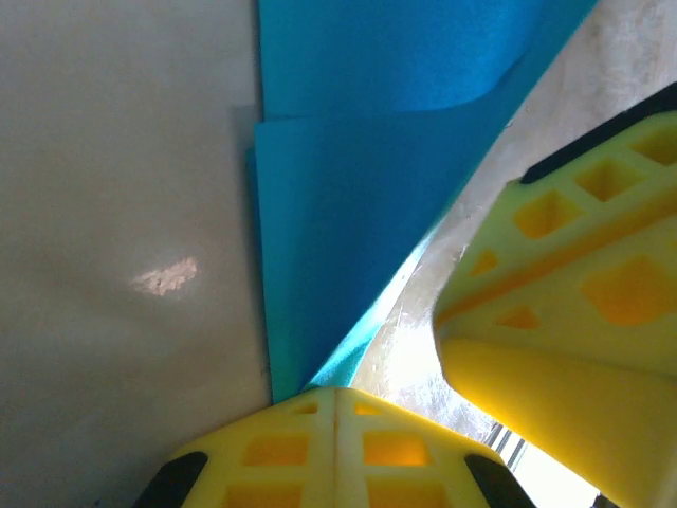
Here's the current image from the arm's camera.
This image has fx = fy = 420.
Q: Based on the wrist camera image, which vertical direction must the end effector shift to point directly at the sheet at (349,212)?
Answer: up
How much does the wrist need to advance for the fingertips to be even with the sheet at (349,212) (mm)?
Answer: 9
Need the left-right offset of the sheet at (349,212) wrt the fingertips. I need it in mm. Use signs: + is right.
Answer: 3
